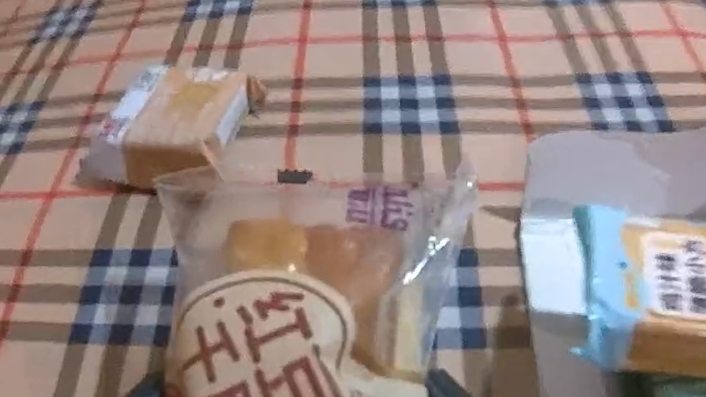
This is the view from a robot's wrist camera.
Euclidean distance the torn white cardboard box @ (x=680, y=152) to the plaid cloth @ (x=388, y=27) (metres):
0.160
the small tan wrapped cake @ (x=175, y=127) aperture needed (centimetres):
6.0
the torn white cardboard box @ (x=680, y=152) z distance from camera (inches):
7.4
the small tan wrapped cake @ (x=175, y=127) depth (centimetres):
23.2
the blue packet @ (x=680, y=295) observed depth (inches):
5.5
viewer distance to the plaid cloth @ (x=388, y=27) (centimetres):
29.9
